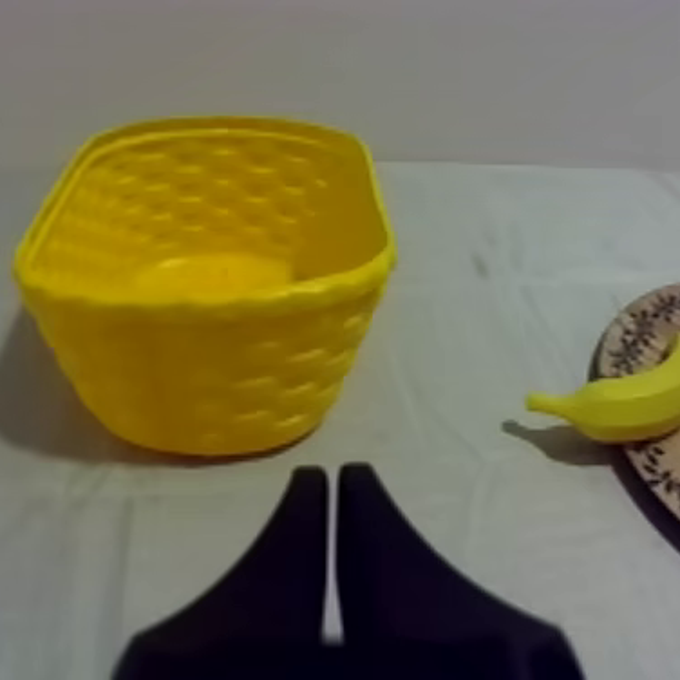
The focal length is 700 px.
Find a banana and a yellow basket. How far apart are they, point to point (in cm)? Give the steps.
Banana: at (624, 409), depth: about 35.9 cm
Yellow basket: at (207, 252), depth: about 53.0 cm
Offset across the image: about 27.5 cm
Depth offset = 53.0 - 35.9 = 17.1 cm
Total distance = sqrt(offset across the image^2 + depth offset^2) = sqrt(27.5^2 + 17.1^2) = 32.4 cm
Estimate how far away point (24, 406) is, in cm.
40.4
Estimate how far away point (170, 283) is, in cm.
50.7
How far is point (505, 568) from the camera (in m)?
0.325
